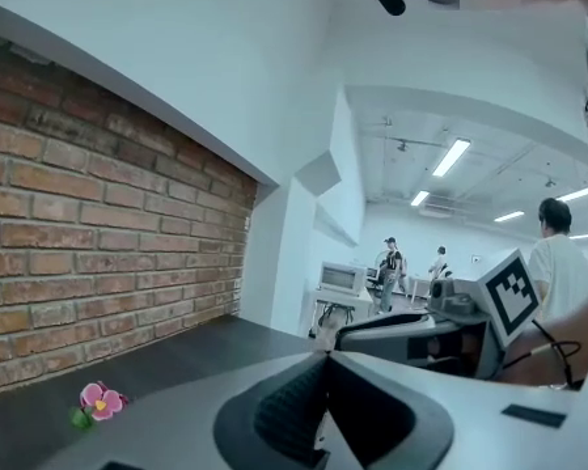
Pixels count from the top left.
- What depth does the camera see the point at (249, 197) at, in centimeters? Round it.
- About 98 cm from the camera.
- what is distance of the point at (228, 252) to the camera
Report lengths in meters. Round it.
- That's 0.90 m.
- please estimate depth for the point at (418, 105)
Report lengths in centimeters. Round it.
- Roughly 99 cm from the viewpoint.
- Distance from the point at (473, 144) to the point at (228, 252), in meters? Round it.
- The distance is about 3.52 m.
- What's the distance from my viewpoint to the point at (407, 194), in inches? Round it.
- Depth: 160 in.
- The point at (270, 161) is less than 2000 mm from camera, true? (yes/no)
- Yes.
